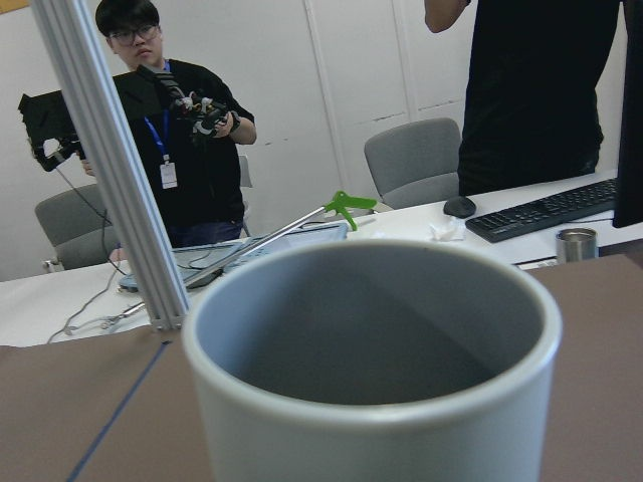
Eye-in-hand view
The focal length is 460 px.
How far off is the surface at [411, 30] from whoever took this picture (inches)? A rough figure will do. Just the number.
90
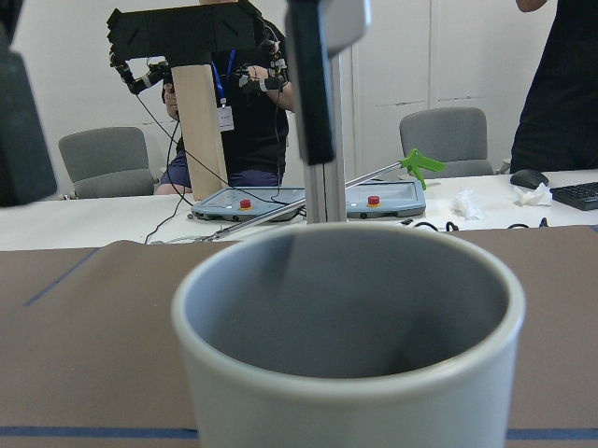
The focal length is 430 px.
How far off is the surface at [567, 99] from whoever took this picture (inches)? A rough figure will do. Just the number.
49
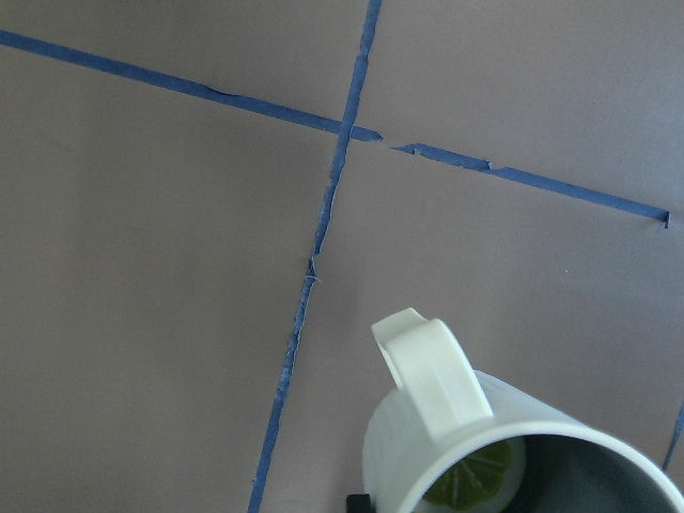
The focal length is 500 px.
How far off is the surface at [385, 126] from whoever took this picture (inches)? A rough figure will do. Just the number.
16
